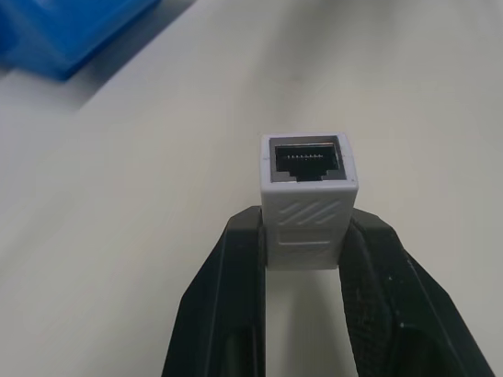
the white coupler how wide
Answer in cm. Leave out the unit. 2.0
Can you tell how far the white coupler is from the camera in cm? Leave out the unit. 7.7
